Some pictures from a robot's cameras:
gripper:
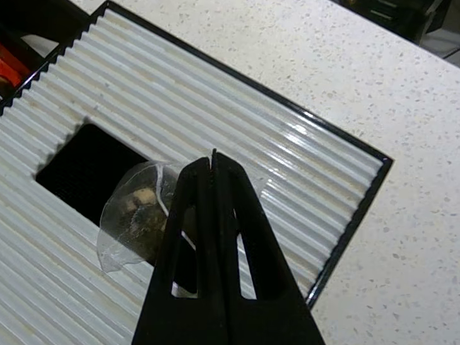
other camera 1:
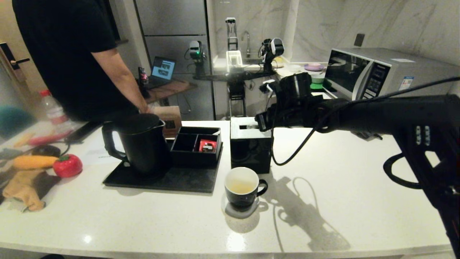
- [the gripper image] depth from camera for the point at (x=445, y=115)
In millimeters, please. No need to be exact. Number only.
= 359
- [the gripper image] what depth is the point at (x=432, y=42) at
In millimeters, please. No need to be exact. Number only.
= 1206
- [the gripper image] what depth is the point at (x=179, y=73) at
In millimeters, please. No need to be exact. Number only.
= 160
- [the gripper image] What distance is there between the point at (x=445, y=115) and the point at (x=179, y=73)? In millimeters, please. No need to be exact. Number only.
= 279
